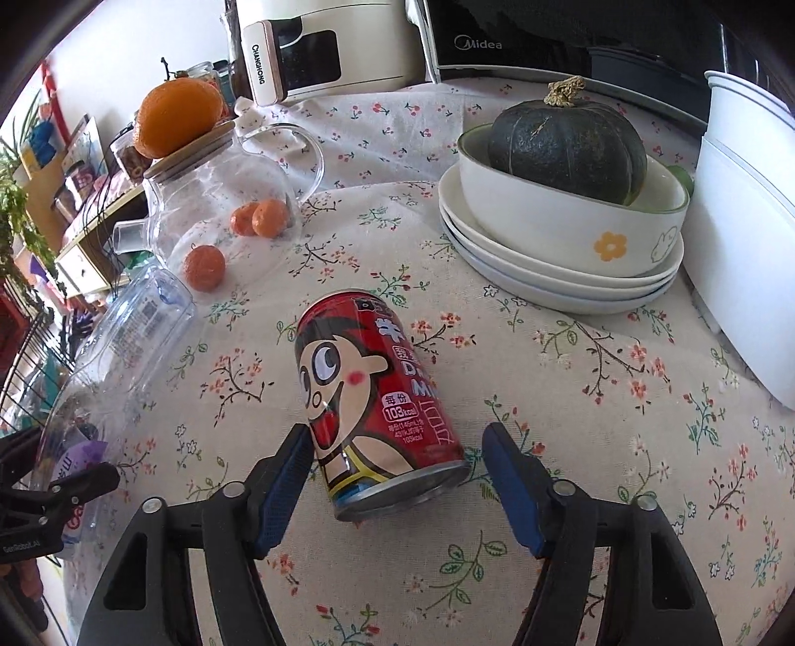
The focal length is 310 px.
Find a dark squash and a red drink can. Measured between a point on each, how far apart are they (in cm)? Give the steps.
Dark squash: pixel (567, 144), depth ~ 10.7 cm
Red drink can: pixel (373, 413), depth ~ 9.2 cm
Difference in the image plane ~ 14.9 cm
Depth difference = 10.7 - 9.2 = 1.5 cm
Straight-line distance = sqrt(difference in the image plane**2 + depth difference**2) = sqrt(14.9**2 + 1.5**2) = 15.0 cm
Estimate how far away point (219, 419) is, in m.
0.154
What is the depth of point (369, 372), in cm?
10.1
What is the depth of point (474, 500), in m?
0.115
